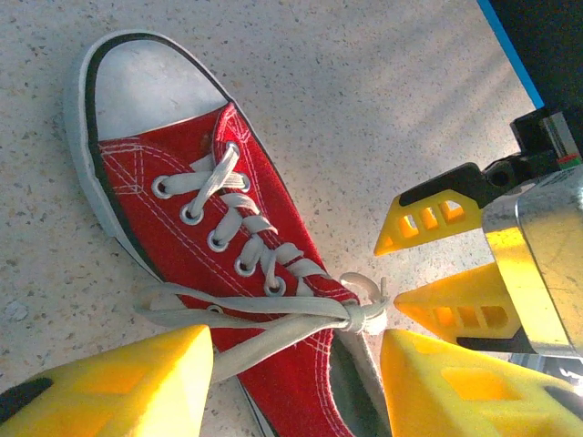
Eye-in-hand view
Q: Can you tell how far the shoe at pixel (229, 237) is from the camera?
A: 6.0 inches
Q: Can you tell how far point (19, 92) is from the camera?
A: 6.4 inches
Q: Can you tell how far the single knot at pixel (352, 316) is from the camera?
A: 5.7 inches
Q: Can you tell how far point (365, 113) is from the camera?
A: 11.9 inches
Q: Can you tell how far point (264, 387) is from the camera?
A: 5.9 inches
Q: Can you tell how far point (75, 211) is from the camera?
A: 6.4 inches
